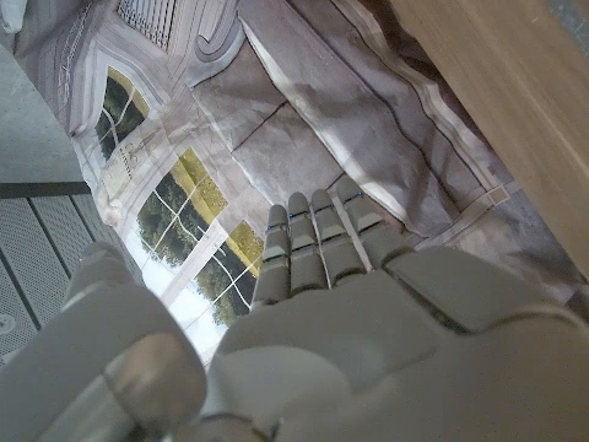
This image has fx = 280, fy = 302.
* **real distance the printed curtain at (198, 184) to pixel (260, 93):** 21.4 cm
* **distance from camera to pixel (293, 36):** 51.5 cm
